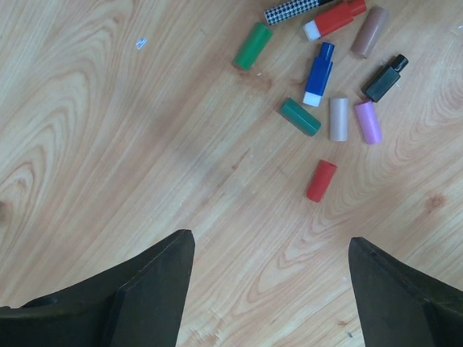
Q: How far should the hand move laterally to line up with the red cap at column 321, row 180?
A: 3.7 cm right
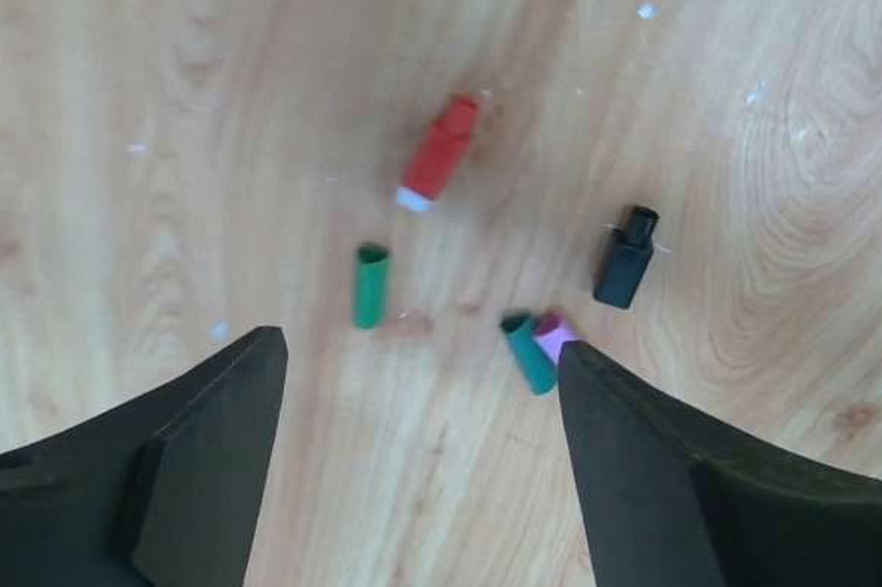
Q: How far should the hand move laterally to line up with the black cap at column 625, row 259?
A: 6.5 cm right
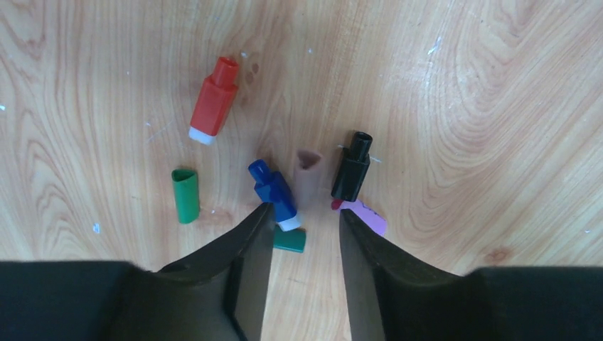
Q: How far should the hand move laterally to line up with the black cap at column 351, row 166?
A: 2.1 cm right
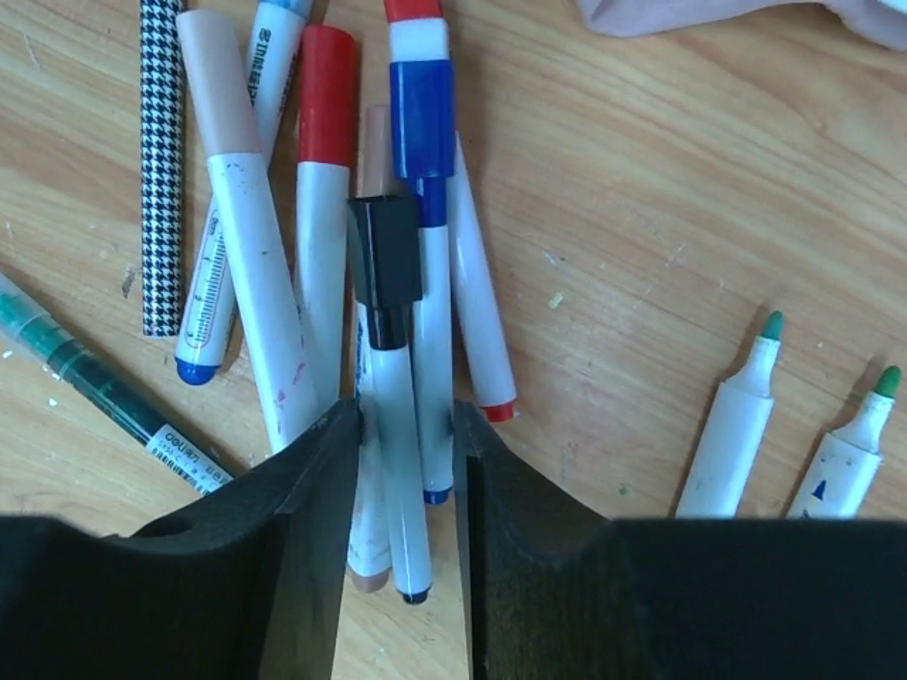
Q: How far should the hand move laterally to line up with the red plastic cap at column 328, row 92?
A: 1.7 cm left
